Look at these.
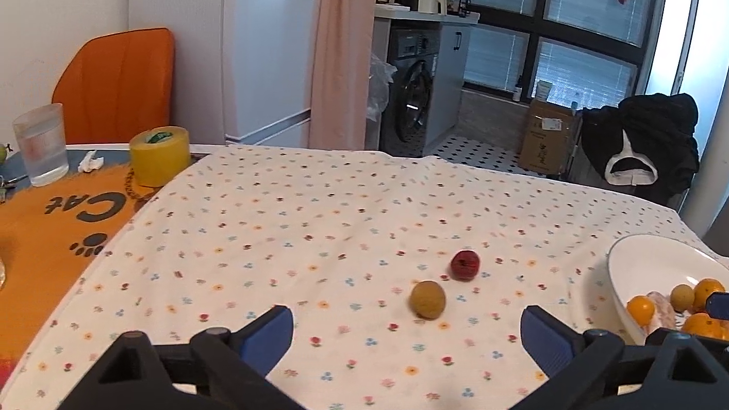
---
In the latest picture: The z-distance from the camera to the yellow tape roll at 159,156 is thirty-seven centimetres.
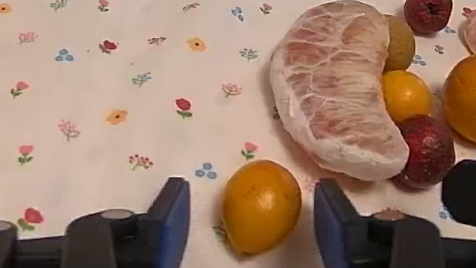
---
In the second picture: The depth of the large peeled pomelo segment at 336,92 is twenty centimetres.
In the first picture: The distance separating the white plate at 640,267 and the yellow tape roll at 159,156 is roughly fifty-three centimetres.
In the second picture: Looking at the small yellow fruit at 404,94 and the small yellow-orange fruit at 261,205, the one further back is the small yellow fruit.
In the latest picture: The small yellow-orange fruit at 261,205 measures three centimetres across.
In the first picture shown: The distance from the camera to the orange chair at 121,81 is seventy-six centimetres.
